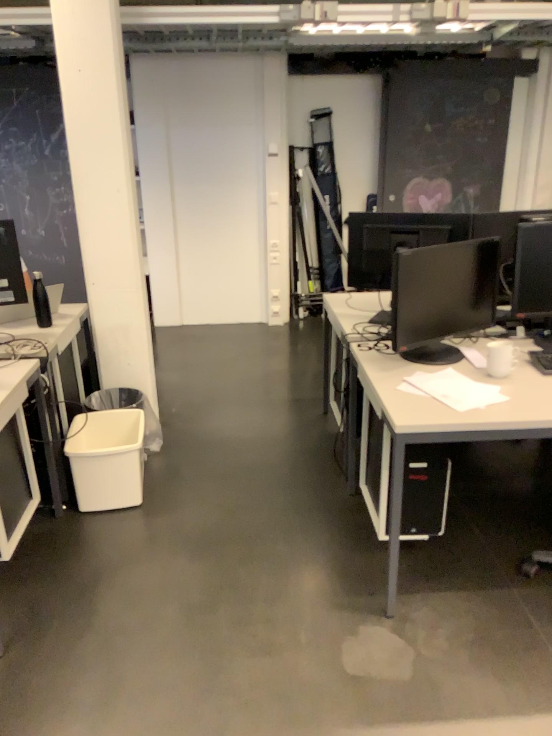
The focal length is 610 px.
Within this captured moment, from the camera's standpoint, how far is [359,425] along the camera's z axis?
2.50 meters

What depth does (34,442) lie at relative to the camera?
237 centimetres

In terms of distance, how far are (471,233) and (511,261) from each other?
0.24 metres

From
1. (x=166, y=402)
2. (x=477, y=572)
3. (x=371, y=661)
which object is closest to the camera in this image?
(x=371, y=661)

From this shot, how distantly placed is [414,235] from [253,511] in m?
1.39

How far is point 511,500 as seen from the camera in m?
2.70

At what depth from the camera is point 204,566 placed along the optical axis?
7.67ft

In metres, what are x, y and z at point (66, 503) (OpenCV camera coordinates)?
(-0.95, 0.65, 2.76)

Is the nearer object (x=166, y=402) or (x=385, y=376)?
(x=385, y=376)

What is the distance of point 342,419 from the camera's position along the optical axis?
293 cm

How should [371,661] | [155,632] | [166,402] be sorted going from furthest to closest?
[166,402]
[155,632]
[371,661]

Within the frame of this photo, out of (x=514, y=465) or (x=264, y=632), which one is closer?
(x=264, y=632)

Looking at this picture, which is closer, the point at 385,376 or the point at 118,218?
the point at 385,376

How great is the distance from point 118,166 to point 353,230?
46.5 inches

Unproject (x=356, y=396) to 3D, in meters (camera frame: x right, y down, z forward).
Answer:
(0.35, 0.16, 2.60)

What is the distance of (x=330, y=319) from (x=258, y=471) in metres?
0.87

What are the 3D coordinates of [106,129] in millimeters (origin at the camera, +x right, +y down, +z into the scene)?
(-797, -1090, 2879)

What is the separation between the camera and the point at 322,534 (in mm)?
2510

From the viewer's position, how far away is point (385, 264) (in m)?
2.79

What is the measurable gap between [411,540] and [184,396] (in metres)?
1.94

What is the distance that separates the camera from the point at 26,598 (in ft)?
7.10

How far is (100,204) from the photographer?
299 centimetres

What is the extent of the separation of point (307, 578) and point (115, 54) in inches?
96.0
